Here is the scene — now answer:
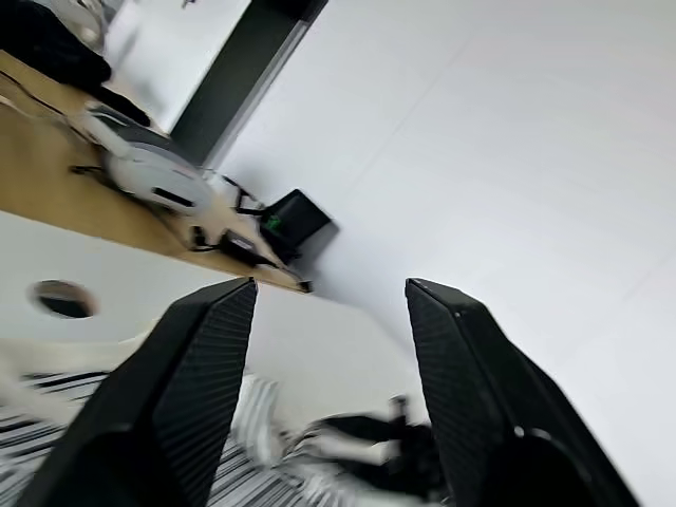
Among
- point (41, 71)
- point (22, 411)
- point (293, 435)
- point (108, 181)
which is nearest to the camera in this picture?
point (22, 411)

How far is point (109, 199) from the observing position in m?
0.465

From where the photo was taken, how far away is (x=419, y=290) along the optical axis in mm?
87

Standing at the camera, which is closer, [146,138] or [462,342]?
[462,342]

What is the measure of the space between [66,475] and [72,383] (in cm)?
23.3

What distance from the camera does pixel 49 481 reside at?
1.69 inches

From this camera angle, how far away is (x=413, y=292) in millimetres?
92

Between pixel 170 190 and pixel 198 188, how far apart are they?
0.049 m

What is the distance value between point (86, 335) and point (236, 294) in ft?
0.828

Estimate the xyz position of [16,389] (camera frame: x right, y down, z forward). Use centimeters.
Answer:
(-19.8, 7.2, 19.2)

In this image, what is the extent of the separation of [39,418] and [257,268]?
0.455 meters

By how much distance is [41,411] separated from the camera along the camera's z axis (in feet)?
0.630

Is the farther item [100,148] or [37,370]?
[100,148]

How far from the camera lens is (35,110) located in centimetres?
53.9

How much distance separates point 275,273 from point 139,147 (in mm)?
319

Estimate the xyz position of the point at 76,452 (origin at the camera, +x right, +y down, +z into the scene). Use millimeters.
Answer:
(-37, 26, 45)

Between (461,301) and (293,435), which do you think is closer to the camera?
(461,301)

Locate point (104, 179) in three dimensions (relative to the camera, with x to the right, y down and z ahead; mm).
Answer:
(-375, -147, 510)

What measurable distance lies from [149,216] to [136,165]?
0.256 ft

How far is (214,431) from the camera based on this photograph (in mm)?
71

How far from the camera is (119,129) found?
53.1 cm

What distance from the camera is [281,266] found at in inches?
28.67

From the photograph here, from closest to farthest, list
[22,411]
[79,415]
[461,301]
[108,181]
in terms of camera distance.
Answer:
[79,415], [461,301], [22,411], [108,181]
